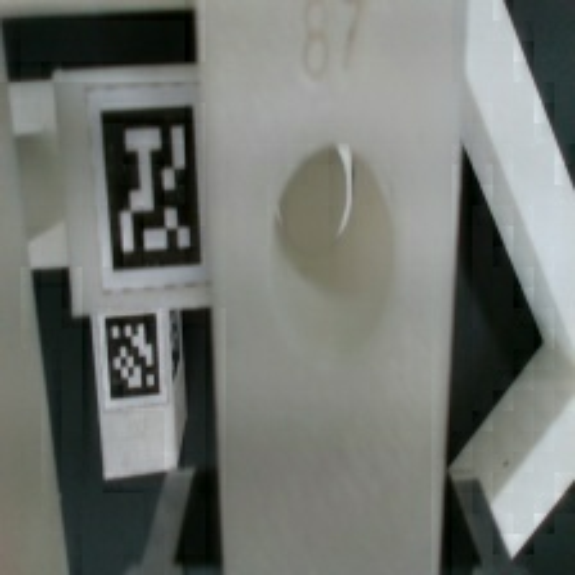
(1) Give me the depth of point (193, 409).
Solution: 0.208m.
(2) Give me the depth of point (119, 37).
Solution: 0.182m.
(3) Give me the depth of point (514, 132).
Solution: 0.172m.
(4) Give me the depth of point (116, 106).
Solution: 0.097m.
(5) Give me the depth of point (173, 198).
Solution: 0.101m.
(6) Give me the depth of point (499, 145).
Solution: 0.174m.
